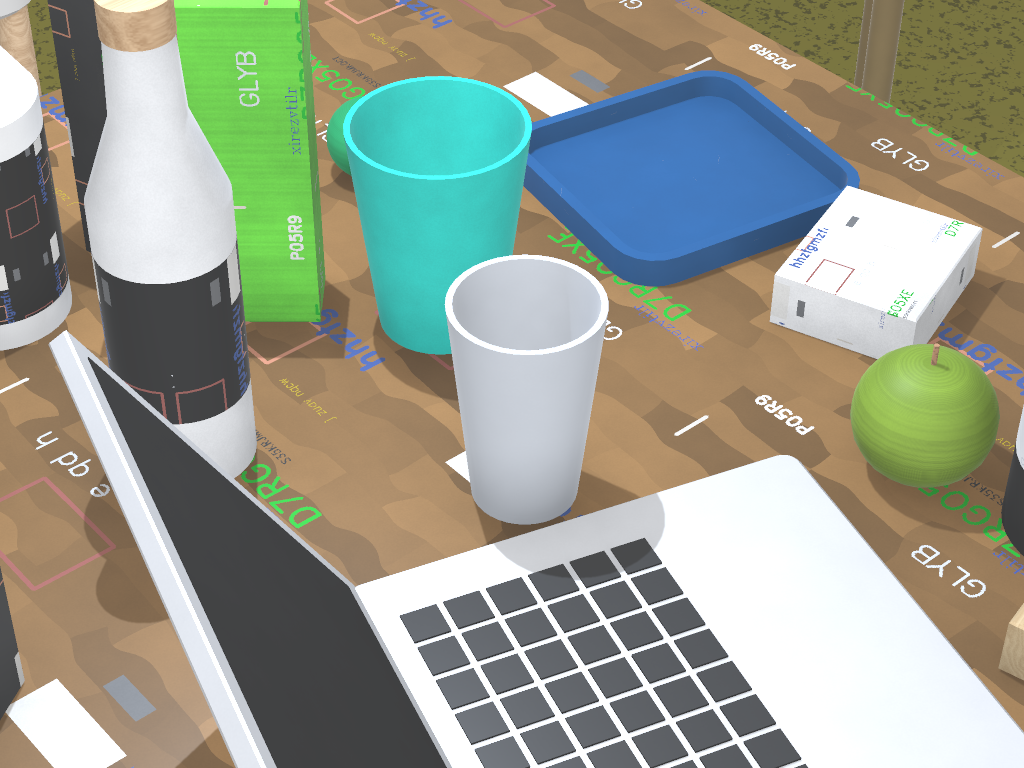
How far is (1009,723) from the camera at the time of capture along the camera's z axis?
798 millimetres

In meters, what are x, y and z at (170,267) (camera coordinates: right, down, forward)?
(-0.137, -0.047, 0.834)

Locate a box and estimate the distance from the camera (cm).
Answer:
(875,274), 98.7 cm

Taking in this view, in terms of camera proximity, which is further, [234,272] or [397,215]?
[397,215]

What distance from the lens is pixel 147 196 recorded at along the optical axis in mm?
818

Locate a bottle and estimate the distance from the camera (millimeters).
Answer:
(167, 241), 826 millimeters

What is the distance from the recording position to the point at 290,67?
0.913 metres

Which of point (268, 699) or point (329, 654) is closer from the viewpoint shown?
point (268, 699)

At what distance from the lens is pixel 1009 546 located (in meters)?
0.890

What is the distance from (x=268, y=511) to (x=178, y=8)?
234 mm

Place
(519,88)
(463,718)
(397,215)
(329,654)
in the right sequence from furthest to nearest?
(519,88), (397,215), (463,718), (329,654)

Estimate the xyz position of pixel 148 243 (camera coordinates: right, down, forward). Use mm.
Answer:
(-145, -56, 825)

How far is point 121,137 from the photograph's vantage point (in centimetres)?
81.2

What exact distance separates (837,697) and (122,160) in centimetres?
34.9

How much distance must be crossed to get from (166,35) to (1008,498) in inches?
15.82

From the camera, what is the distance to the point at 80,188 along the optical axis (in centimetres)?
102.2

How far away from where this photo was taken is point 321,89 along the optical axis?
3.830ft

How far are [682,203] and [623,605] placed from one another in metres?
0.302

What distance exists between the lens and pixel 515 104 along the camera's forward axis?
0.954 m
